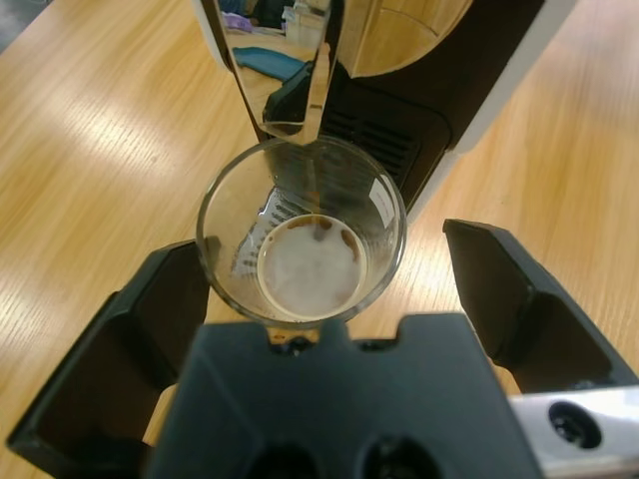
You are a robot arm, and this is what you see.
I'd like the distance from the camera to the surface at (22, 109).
24.9cm
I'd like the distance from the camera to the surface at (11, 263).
21.0cm
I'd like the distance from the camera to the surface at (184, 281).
9.5cm
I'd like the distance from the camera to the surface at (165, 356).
8.1cm
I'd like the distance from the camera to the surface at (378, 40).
6.7cm
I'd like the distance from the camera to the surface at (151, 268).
8.5cm
